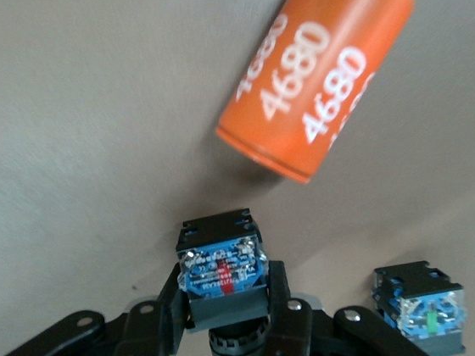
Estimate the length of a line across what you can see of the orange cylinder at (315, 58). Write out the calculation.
Physical size: about 4.2 cm
Edges: (269, 31), (364, 88)
Size in the image = sqrt((364 - 269)^2 + (88 - 31)^2) = 111 px
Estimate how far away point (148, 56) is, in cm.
14.3
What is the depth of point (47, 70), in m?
0.138
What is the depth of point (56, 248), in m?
0.154
